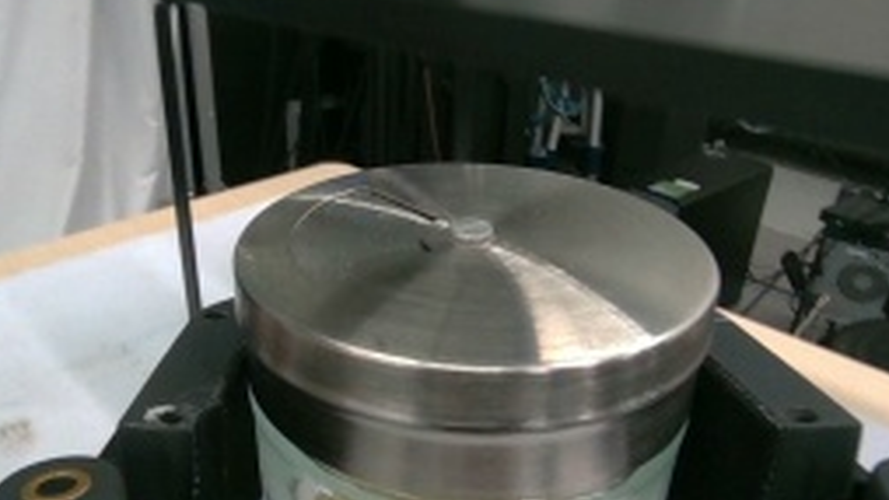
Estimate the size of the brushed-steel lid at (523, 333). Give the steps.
Real span ≈ 4.3 cm
Endpoints: (250, 333), (708, 333)
Apparent span = 708 − 250 = 458 px
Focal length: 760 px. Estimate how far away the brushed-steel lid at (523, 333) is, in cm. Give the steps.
Distance from the camera = focal length × real span ÷ apparent span = 760 × 4.3 ÷ 458 = 7.1 cm
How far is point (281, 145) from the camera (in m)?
2.15
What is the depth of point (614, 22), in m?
0.18
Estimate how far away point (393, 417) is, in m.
0.07
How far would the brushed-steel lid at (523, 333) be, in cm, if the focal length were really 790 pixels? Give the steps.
Distance from the camera = focal length × real span ÷ apparent span = 790 × 4.3 ÷ 458 = 7.4 cm
